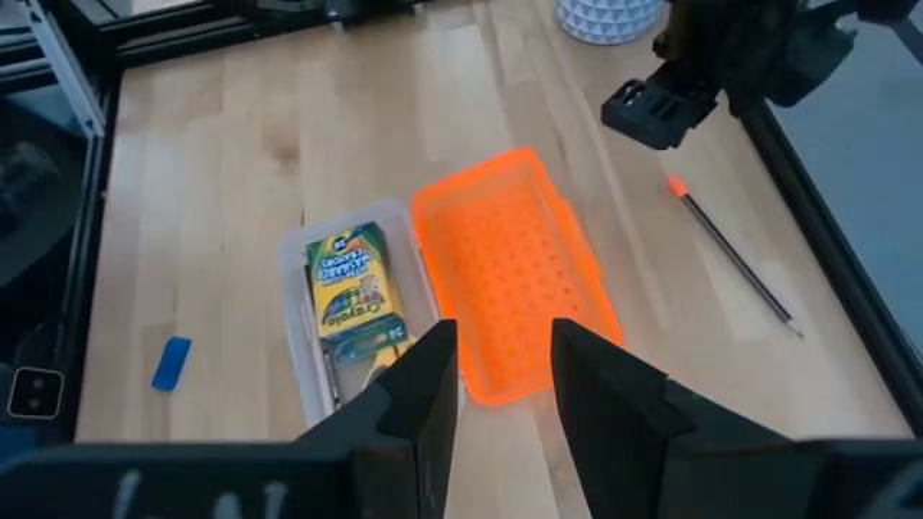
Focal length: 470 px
| side shift to align with the yellow-green crayon box near column 346, row 289 (inches) | left 4.4 |
| end effector to the yellow-green crayon box near column 346, row 289 axial (inches) | 11.3 |
